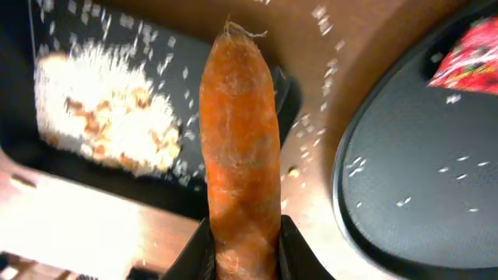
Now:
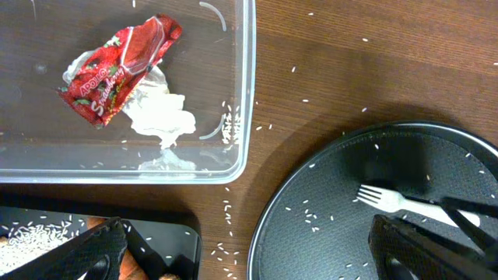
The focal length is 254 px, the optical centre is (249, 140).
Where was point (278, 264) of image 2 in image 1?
[366, 156]
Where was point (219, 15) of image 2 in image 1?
out of view
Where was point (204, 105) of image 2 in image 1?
out of view
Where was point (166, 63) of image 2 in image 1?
out of view
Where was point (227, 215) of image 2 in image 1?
[326, 83]
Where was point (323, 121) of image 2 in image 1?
out of view
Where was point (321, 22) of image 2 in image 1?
out of view
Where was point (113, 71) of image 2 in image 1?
out of view
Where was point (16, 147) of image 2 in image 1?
out of view
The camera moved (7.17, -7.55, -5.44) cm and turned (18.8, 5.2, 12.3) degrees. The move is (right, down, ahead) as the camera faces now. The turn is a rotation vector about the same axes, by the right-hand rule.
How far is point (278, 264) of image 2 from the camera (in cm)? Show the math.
Same point in image 1: (366, 156)
Lens distortion: small
Corrected for the turn = (366, 156) rotated by (-18.8, -5.2, -12.3) degrees = (355, 217)
Parallax in x = 355 - 278 = 77 px
Pixels from centre = 355 - 249 = 106 px
Depth = (focal length * move right - pixels from centre * move ahead) / parallax = (254 * 7.17 - 106 * (-5.44)) / 77 = (1821.18 - (-576.64)) / 77 = 2397.82 / 77 = 31.1 cm
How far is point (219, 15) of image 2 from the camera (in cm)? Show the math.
Same point in image 1: out of view, so can't triangulate
Depth ~ 26.4 cm
